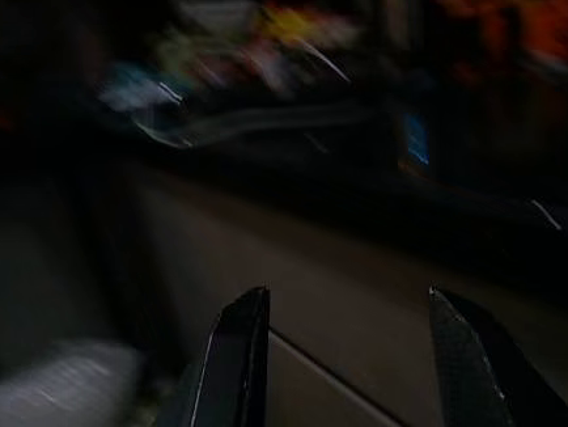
does the surface at 487,425 sit closer to the lens than the surface at 66,104 does
Yes.

Along the viewing direction, how far away is the surface at 96,53? A rough figure will do.
96 centimetres, roughly.

How far away does the surface at 16,0 sit from the point where this was shot? A rough figure will do.
I'd say 91 centimetres.

Is the surface at 172,294 set back farther from the camera than the surface at 466,355?
Yes.

How far does the surface at 96,53 sit from the surface at 208,373? A rough figure will do.
99 centimetres

Guess how far the surface at 208,373 is from the lens. A rough figure will do.
Around 8 centimetres.

